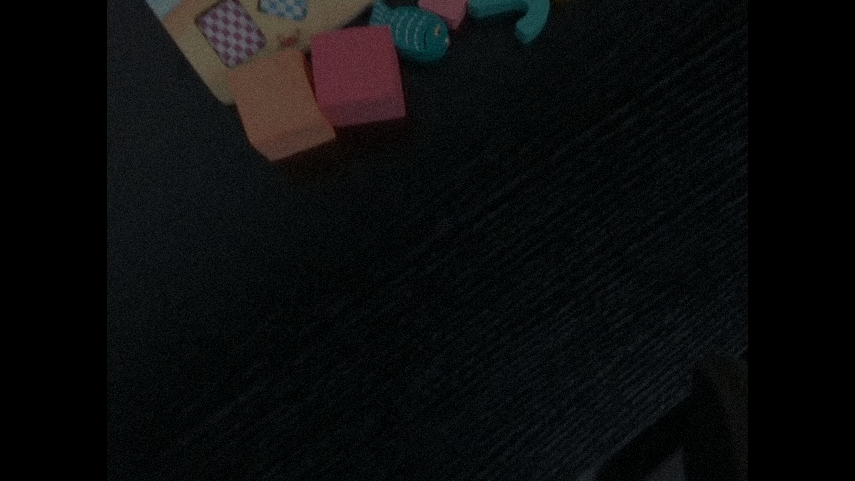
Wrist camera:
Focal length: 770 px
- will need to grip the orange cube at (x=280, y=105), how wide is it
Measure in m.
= 0.034
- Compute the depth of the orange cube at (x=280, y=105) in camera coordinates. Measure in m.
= 0.355
